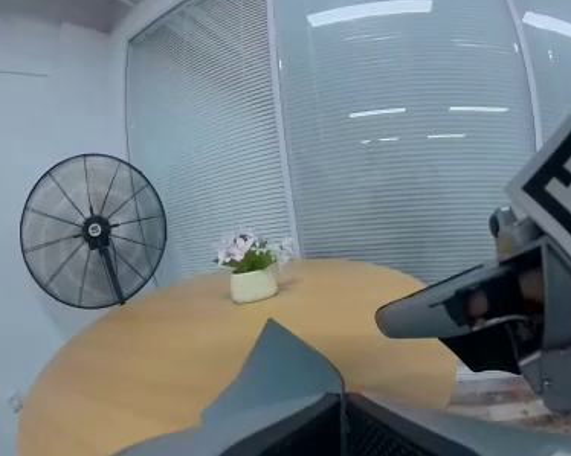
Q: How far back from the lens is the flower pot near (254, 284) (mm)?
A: 582 mm
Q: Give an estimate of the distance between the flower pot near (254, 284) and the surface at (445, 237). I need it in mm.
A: 806 mm
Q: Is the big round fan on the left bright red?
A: No, the fan is black.
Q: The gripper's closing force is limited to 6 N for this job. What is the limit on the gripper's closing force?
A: 6 N
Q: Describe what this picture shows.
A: A robot or hand-held gripper is in front of a round wooden table with a potted plant on it, with a large black fan to the left and glass panels with blinds behind.
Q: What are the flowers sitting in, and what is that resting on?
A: The flowers are in a white pot that rests on a wooden table.
